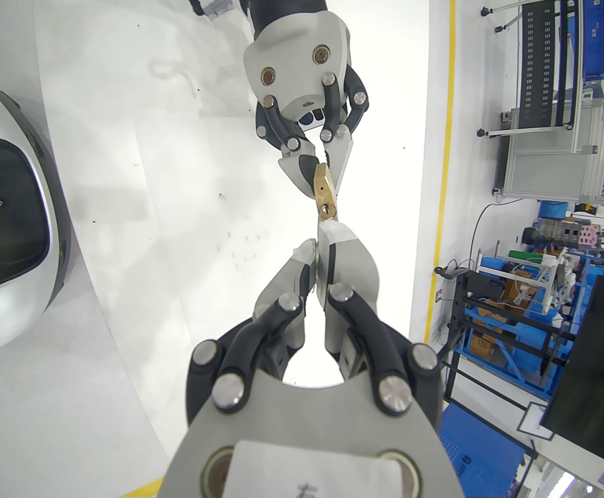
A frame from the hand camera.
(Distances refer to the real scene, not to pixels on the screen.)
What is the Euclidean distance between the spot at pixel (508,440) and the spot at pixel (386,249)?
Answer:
Around 3473 millimetres.
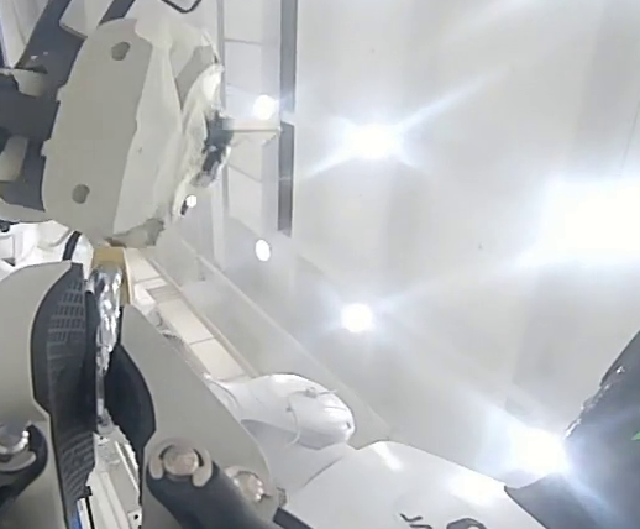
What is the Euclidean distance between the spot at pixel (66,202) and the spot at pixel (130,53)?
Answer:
Around 44 millimetres.
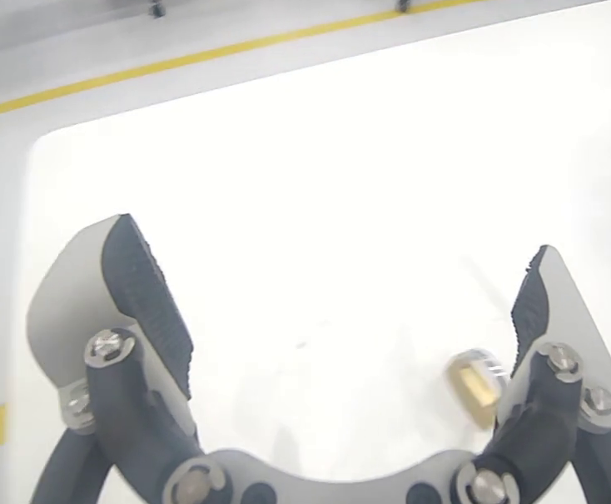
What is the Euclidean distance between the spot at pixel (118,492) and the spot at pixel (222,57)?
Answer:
Around 2118 millimetres.
